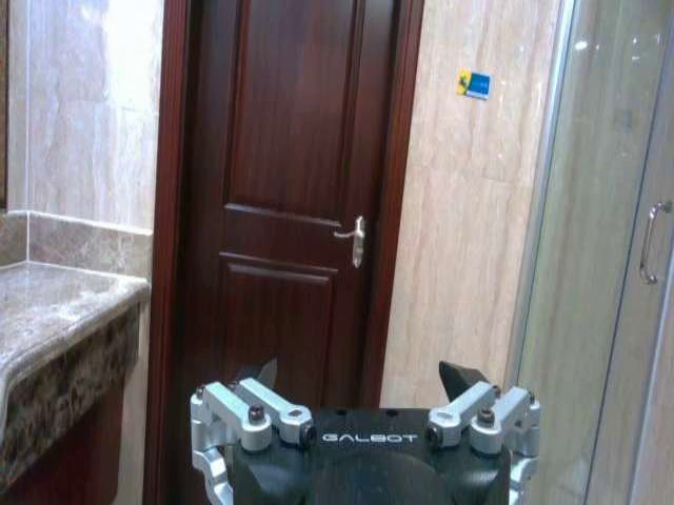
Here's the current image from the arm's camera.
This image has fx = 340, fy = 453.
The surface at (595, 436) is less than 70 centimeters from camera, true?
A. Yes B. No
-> B
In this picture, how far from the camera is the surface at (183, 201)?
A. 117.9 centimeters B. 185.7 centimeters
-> A
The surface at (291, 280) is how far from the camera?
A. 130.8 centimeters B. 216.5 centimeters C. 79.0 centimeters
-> A
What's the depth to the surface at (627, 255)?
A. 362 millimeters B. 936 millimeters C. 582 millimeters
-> B
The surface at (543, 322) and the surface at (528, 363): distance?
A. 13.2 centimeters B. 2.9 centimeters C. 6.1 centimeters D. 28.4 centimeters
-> A
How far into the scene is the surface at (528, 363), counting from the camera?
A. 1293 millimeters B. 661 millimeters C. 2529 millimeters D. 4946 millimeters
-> A
